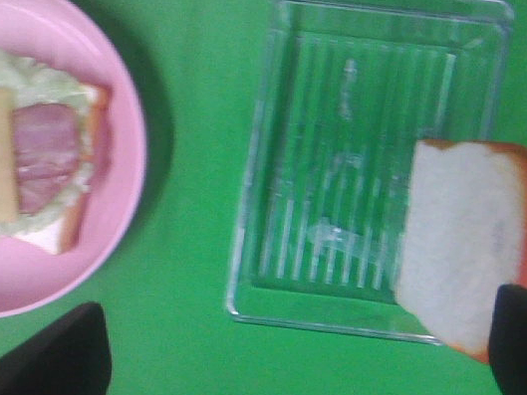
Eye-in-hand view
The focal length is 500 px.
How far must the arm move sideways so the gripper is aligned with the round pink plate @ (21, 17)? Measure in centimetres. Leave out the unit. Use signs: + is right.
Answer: -15.8
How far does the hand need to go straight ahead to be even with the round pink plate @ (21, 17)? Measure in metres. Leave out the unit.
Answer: 0.226
